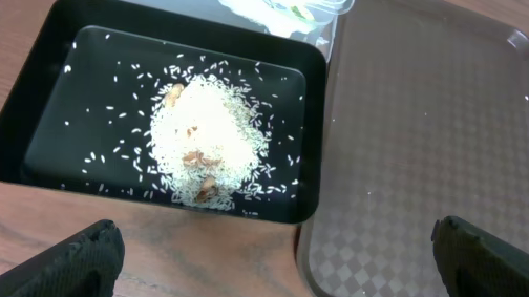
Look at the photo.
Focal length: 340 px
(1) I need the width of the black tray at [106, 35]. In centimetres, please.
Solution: 18.4 centimetres.
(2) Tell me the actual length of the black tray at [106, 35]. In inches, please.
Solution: 10.7 inches.
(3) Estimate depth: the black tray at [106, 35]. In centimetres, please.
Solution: 35.7 centimetres.
